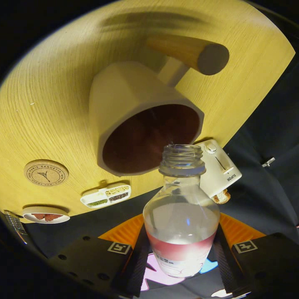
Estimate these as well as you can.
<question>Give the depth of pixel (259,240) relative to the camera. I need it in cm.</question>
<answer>5 centimetres or so.</answer>
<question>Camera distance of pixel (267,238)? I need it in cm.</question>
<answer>About 4 centimetres from the camera.</answer>
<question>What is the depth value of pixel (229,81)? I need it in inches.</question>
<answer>I'd say 8 inches.</answer>
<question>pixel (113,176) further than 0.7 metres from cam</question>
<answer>no</answer>
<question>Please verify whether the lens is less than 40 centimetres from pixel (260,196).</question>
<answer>no</answer>
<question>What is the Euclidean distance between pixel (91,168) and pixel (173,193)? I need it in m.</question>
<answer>I'd say 0.23 metres.</answer>
